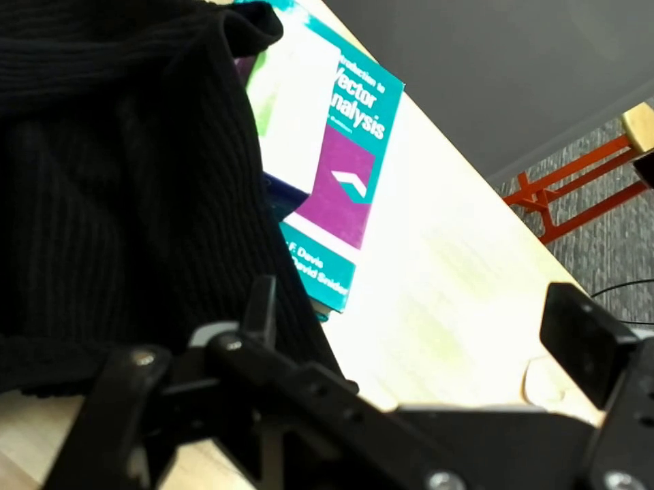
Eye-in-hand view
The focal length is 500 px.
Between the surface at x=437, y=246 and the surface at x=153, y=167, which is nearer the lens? The surface at x=153, y=167
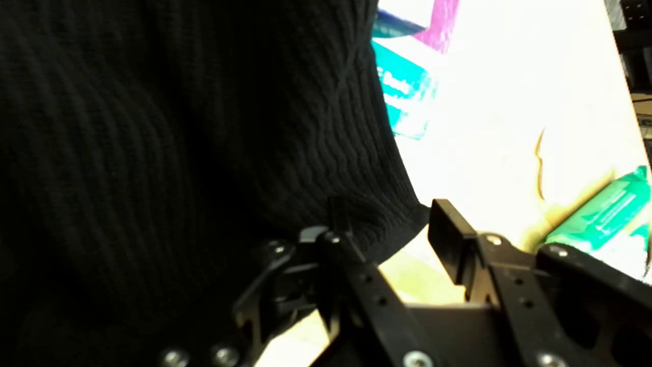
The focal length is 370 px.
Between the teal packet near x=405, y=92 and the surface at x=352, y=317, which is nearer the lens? The surface at x=352, y=317
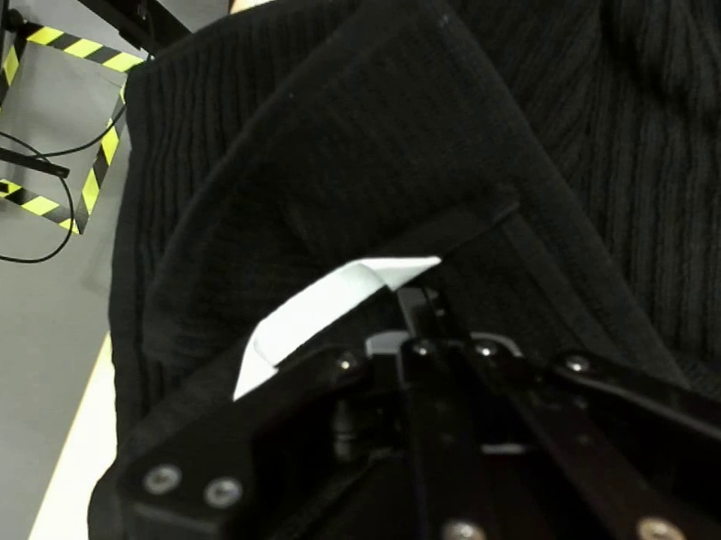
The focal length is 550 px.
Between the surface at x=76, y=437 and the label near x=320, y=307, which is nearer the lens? The label near x=320, y=307
